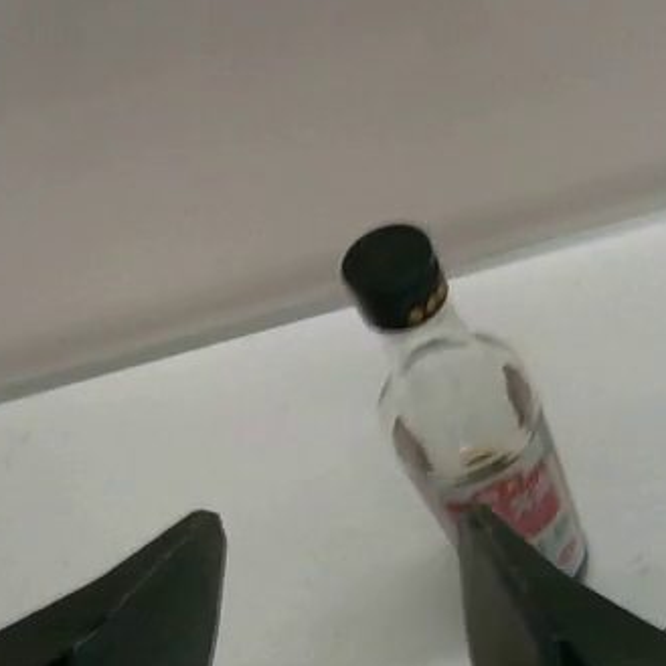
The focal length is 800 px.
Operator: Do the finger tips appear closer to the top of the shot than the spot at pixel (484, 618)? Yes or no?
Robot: Yes.
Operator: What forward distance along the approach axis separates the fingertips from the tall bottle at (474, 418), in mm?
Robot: Still 112 millimeters.
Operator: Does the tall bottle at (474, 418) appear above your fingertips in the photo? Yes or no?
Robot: Yes.
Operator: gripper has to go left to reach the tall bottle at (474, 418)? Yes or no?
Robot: no
